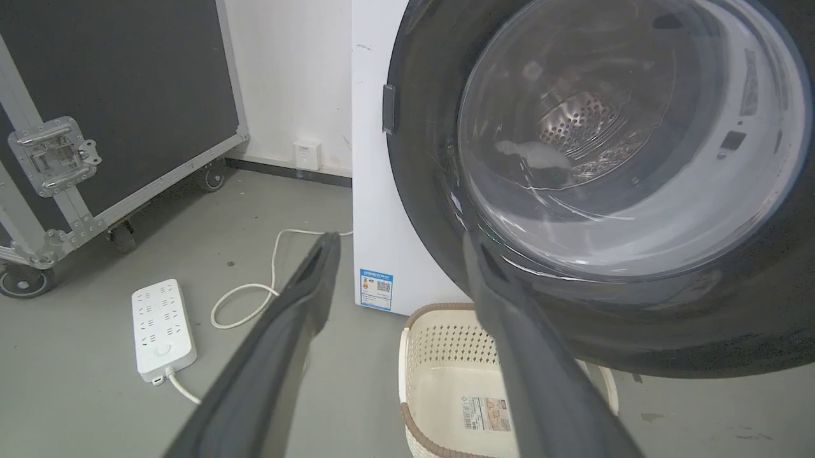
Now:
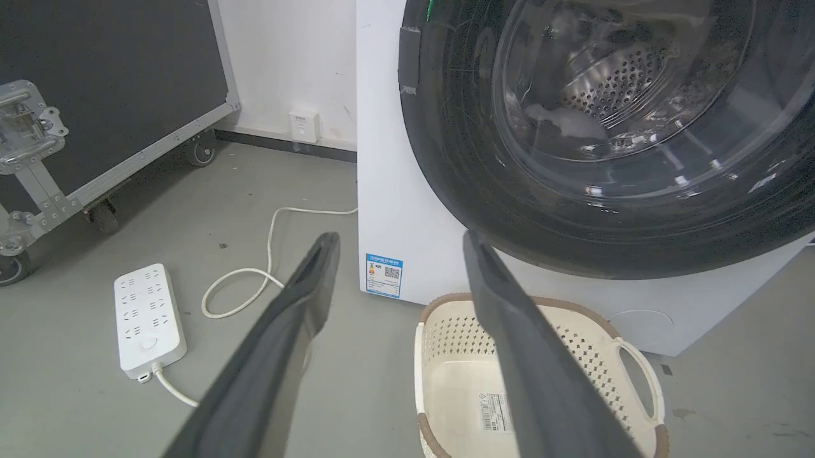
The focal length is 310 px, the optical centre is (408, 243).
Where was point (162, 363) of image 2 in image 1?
[174, 367]
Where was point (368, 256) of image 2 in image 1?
[362, 271]
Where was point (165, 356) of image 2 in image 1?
[177, 361]
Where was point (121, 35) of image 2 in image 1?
[148, 78]
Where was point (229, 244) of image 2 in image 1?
[236, 262]
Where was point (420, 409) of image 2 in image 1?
[403, 400]
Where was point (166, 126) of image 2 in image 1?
[183, 156]
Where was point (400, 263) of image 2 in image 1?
[390, 277]
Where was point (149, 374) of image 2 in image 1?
[162, 377]
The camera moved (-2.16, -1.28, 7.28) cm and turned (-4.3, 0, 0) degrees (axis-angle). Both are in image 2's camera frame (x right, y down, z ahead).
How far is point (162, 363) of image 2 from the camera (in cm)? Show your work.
In image 1: (174, 367)
Lens distortion: too large to triangulate
Depth by eye ≈ 51.8 cm
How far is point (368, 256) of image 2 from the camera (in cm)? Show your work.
In image 1: (362, 271)
Lens distortion: small
Corrected for the turn = (362, 271) rotated by (4.3, 0, 0) degrees = (362, 248)
Disparity in y = 248 - 256 = -8 px, too small to triangulate
Depth by eye ≈ 57.2 cm
